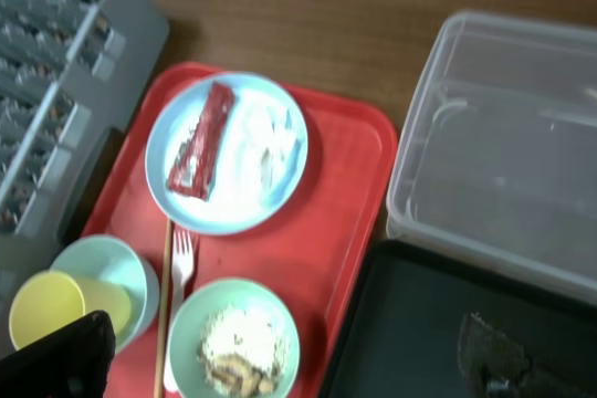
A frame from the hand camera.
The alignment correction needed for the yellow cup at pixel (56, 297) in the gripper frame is 21.2 cm left and 14.9 cm down.
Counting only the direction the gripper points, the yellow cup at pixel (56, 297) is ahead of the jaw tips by 18.8 cm.
